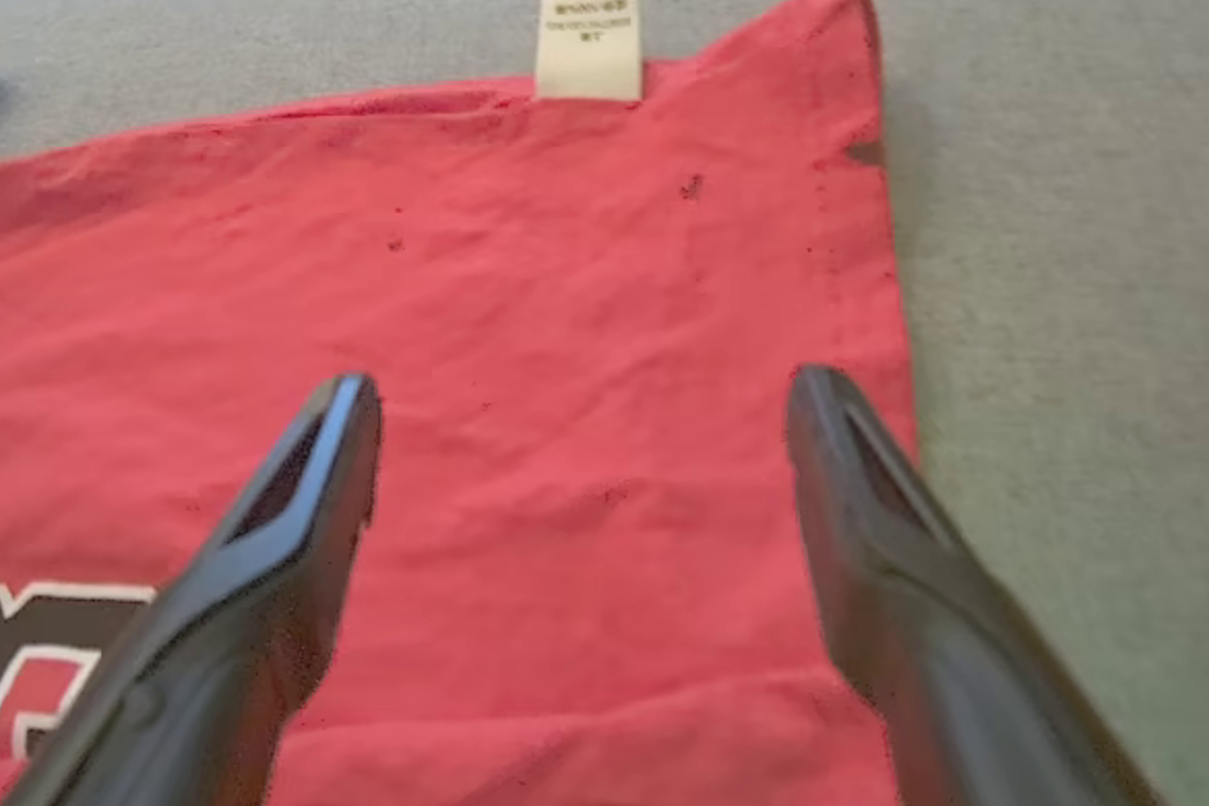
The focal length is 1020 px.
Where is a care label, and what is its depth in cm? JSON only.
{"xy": [587, 15], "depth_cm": 25.8}
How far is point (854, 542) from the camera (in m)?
0.083
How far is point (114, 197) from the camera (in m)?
0.271
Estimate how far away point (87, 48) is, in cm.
34.5
